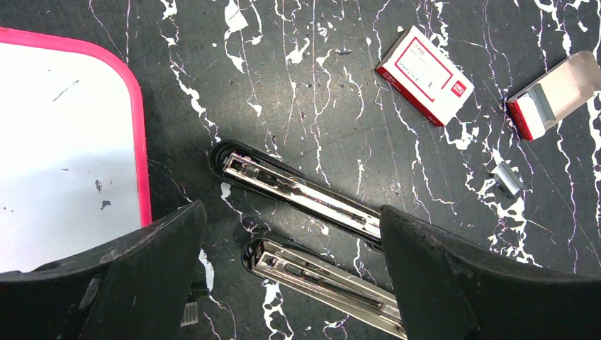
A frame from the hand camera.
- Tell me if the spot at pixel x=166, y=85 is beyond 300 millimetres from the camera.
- Nope
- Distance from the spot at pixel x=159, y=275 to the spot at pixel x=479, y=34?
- 27.7 centimetres
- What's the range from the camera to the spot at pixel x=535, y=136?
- 24.8 centimetres
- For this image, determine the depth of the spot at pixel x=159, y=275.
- 10.2 centimetres
